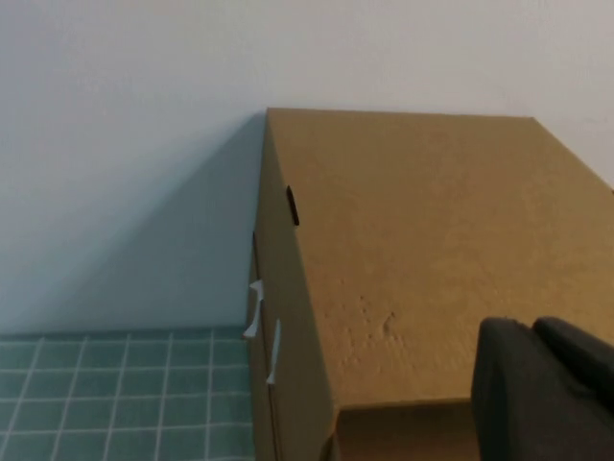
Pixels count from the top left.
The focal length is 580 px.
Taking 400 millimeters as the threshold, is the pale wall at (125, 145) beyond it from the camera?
Yes
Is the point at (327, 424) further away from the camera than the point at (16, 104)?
No
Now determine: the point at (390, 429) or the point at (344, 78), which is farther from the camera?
I'd go with the point at (344, 78).
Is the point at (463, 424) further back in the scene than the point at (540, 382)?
Yes
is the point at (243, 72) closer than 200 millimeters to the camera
No
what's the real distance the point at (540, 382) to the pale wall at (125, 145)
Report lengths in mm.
About 510 millimeters apart.
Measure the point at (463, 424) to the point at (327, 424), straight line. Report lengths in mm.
Around 70 millimeters, point to point.
